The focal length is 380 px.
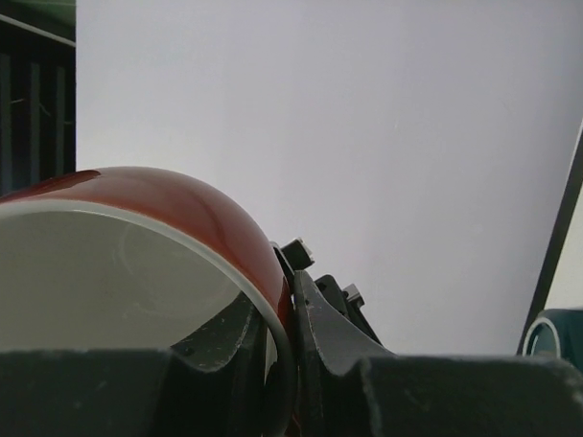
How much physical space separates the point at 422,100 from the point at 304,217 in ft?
0.951

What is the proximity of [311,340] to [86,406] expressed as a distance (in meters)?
0.055

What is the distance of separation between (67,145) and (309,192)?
2.371 m

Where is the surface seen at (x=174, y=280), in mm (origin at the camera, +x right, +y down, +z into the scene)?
(-50, 27, 162)

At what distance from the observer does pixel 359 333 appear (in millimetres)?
85

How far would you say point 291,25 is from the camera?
2.174 ft

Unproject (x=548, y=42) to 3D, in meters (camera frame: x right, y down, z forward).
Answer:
(0.384, -0.263, 0.558)

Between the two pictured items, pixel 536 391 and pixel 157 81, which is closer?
pixel 536 391

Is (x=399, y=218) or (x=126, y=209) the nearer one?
(x=126, y=209)

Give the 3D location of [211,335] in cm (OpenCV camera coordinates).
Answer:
(-1.8, 2.6, 8.2)

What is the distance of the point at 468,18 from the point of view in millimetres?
582

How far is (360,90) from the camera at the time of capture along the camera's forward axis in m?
0.649

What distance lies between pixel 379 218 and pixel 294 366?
1.949ft

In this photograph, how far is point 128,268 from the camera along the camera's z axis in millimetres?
161

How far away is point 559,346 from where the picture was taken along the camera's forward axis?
0.191m

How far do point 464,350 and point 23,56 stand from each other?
2.614 m

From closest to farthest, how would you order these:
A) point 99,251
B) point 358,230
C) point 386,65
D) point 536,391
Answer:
point 536,391
point 99,251
point 386,65
point 358,230

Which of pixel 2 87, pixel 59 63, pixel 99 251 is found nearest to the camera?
pixel 99 251

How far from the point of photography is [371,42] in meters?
0.629

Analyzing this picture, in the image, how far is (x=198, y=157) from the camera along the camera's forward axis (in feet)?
2.511

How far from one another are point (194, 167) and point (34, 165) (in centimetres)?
203.4

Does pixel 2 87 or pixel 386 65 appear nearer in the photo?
pixel 386 65

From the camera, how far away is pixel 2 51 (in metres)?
2.017
